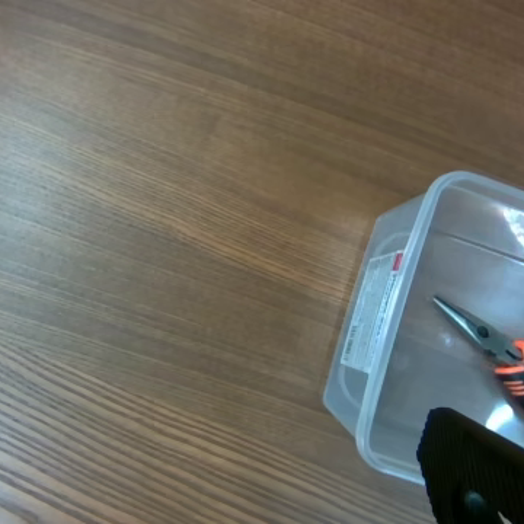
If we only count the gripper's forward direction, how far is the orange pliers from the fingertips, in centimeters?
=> 23.2 cm.
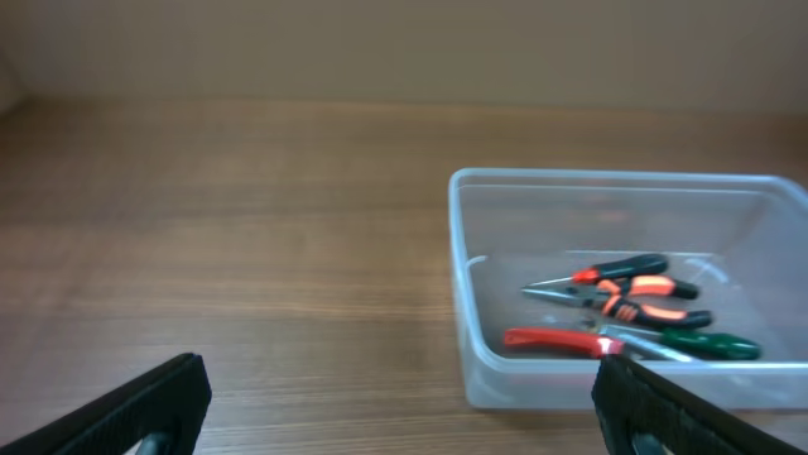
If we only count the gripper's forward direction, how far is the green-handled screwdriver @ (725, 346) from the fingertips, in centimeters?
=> 19.0 cm.
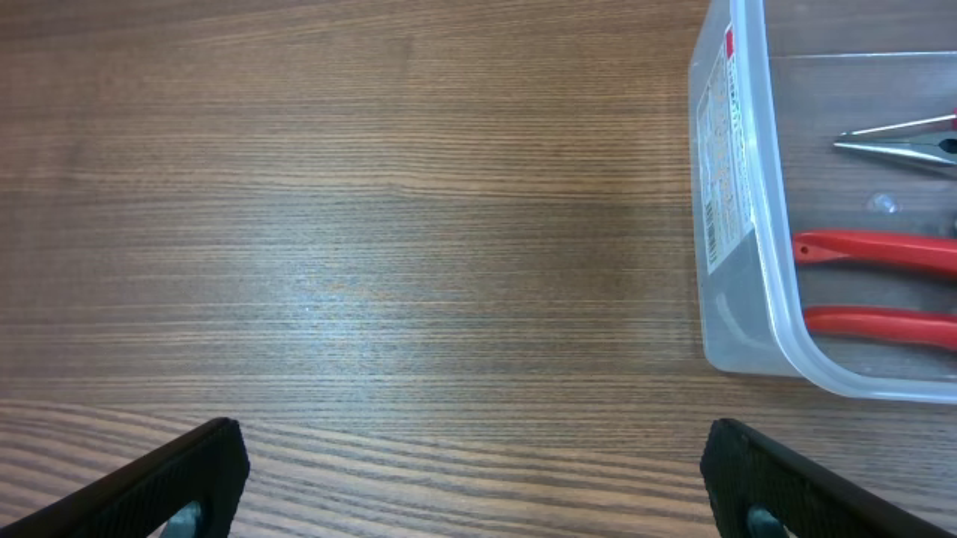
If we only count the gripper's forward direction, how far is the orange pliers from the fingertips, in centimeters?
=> 11.4 cm.
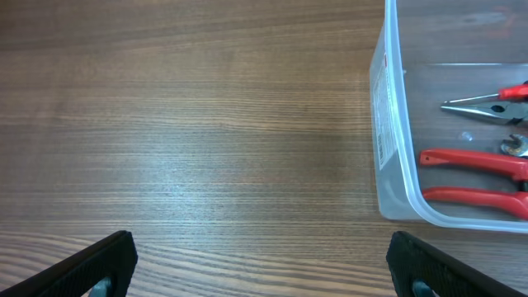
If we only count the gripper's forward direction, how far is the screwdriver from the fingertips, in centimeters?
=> 17.7 cm.
